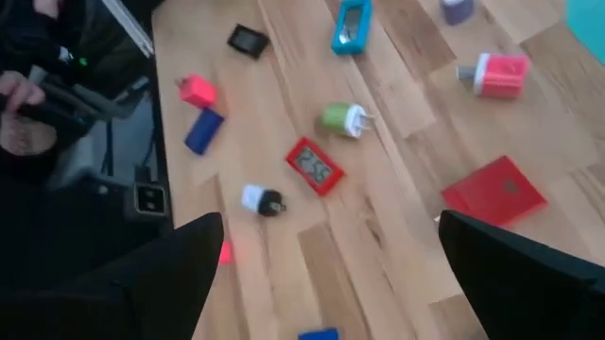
Is the blue clock located within 4cm of the gripper's pointing line?
Answer: nope
Is the red charger block seen at (196, 89) located left of the jaws in this frame?
Answer: yep
To narrow the gap to the red charger block seen at (196, 89), which vertical direction should the gripper move in the picture?
Answer: up
